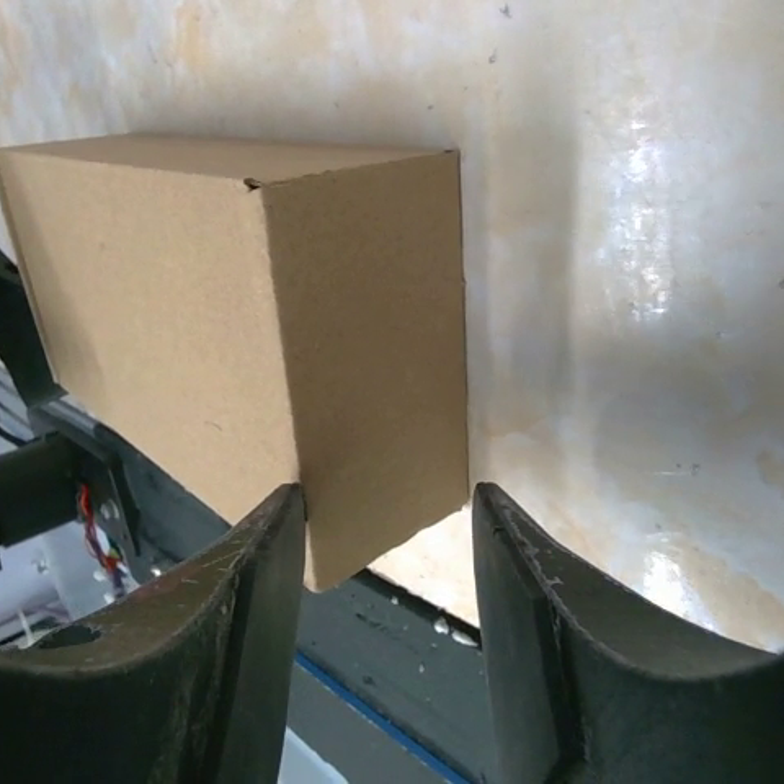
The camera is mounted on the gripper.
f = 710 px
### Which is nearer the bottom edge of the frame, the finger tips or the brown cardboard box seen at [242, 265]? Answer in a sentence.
The finger tips are closer to the bottom edge than the brown cardboard box seen at [242, 265].

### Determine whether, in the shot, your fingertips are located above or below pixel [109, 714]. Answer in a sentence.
The fingertips appear above pixel [109, 714] in the shot.

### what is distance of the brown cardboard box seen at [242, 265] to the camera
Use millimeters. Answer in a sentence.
From where the picture was taken, the brown cardboard box seen at [242, 265] is about 137 millimetres away.

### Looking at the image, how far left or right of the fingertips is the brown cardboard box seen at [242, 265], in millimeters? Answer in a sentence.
The lateral shift required before the jaws line up with the brown cardboard box seen at [242, 265] is 28 millimetres to the left.

